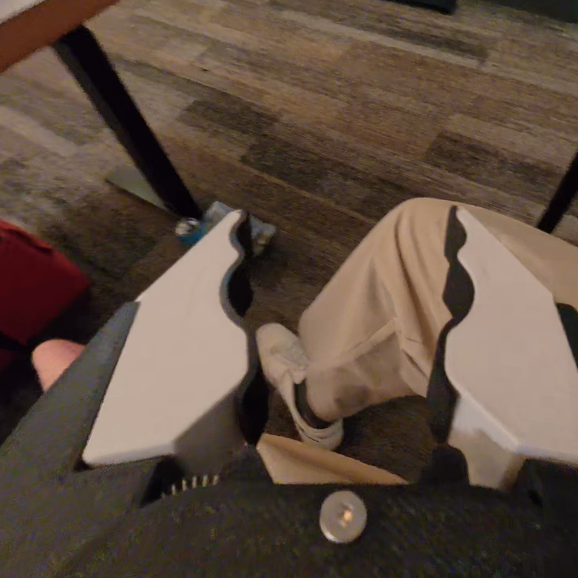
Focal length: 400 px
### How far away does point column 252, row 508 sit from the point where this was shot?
About 0.2 feet

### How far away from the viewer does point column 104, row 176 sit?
About 4.2 feet

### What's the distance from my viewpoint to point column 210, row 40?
About 5.1 feet

